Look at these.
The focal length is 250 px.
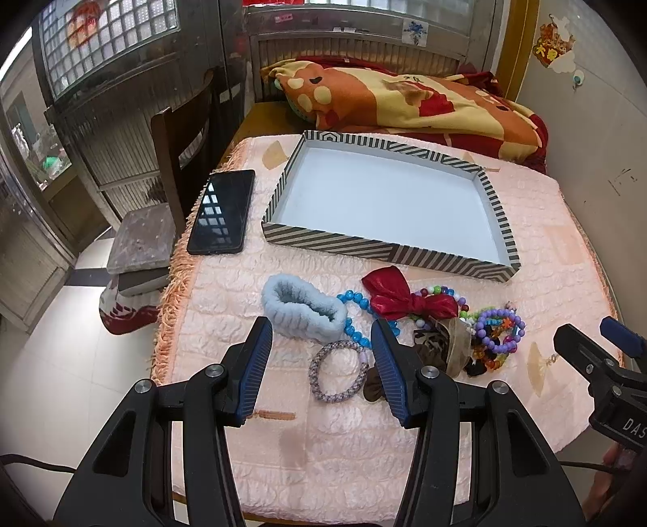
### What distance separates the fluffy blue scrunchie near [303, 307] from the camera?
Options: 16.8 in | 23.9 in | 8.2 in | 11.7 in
8.2 in

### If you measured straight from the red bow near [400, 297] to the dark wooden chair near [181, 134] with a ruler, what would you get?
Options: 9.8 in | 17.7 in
17.7 in

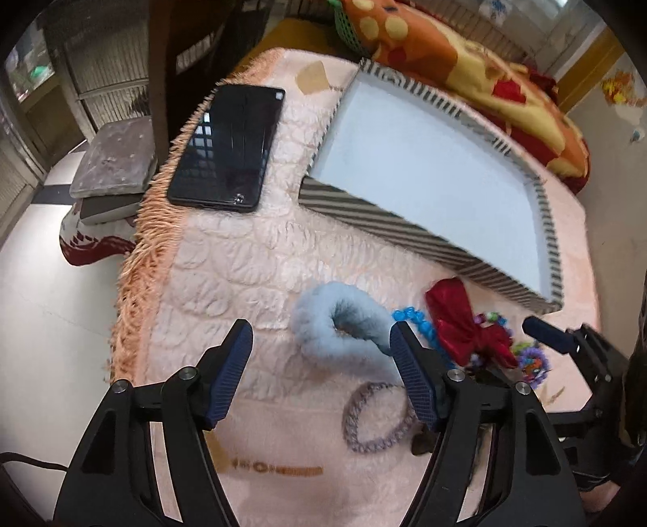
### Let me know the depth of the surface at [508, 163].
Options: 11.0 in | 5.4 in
11.0 in

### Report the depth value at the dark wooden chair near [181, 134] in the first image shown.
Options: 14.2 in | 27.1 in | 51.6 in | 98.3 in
14.2 in

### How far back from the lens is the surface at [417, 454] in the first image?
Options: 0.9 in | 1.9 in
1.9 in

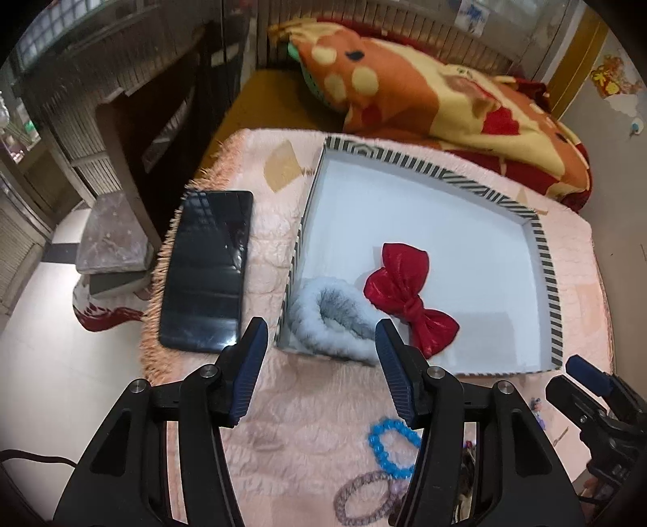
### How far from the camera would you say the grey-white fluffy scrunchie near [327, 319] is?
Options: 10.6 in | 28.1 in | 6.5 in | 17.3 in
6.5 in

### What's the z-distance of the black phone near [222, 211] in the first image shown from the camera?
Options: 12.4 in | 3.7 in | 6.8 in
12.4 in

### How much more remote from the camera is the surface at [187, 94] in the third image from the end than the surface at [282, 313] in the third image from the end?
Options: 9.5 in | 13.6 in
13.6 in

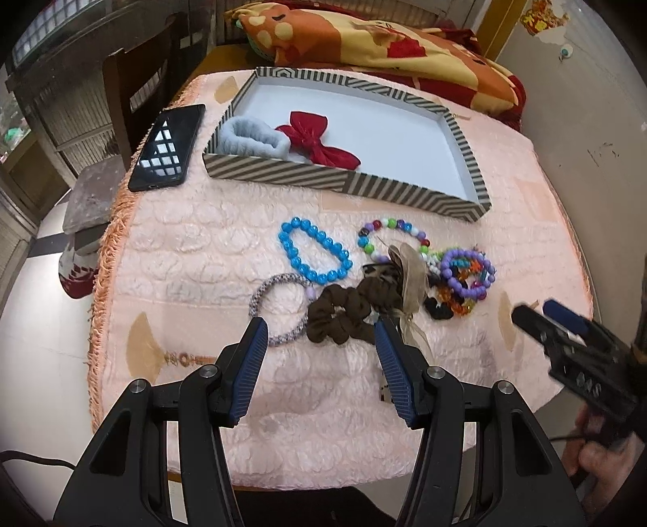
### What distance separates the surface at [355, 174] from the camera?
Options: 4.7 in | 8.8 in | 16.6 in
8.8 in

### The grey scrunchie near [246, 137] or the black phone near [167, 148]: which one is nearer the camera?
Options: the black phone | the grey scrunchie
the grey scrunchie

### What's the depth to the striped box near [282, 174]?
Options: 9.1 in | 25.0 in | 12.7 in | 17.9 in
9.1 in

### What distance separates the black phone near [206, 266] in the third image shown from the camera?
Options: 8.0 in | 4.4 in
8.0 in

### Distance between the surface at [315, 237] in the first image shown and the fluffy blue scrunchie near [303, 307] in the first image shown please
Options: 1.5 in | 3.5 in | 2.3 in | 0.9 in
3.5 in

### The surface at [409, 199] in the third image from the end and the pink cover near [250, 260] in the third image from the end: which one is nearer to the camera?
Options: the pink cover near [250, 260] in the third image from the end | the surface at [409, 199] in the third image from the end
the pink cover near [250, 260] in the third image from the end

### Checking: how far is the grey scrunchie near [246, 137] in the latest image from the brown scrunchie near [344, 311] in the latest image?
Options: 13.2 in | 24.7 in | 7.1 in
7.1 in

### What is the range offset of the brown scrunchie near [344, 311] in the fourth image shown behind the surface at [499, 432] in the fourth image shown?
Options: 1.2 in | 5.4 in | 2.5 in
5.4 in

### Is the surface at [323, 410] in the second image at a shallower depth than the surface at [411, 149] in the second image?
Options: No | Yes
Yes

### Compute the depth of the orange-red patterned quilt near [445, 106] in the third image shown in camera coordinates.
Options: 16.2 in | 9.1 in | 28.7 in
9.1 in

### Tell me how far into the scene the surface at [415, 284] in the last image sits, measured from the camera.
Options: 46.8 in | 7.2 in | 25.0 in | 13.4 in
7.2 in

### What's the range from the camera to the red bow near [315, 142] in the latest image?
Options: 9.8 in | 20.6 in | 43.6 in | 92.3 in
9.8 in

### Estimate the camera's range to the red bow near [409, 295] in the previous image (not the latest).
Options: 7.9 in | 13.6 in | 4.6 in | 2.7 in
7.9 in

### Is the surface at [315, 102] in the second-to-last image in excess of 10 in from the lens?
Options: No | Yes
Yes

